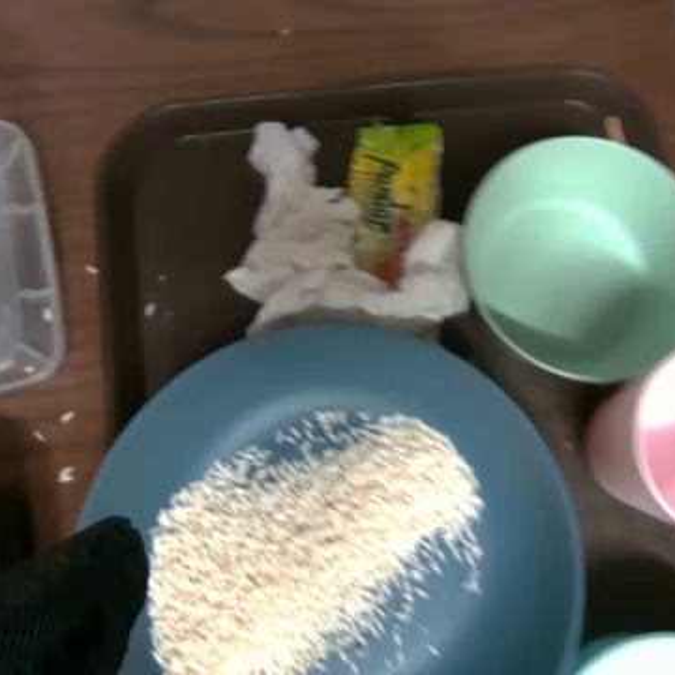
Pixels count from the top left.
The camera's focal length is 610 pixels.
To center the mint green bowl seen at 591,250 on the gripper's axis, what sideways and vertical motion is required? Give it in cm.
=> 9.3 right, 2.8 down
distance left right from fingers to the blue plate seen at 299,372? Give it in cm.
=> 5.4 left
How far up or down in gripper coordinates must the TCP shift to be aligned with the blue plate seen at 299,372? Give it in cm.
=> 6.5 down
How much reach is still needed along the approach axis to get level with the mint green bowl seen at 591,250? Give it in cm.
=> 24.0
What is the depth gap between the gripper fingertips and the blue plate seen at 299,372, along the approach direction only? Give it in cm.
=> 17.3
